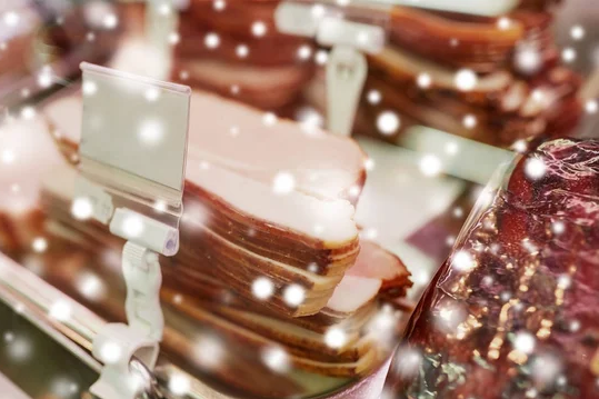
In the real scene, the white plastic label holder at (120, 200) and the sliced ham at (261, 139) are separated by 91mm, point to point.
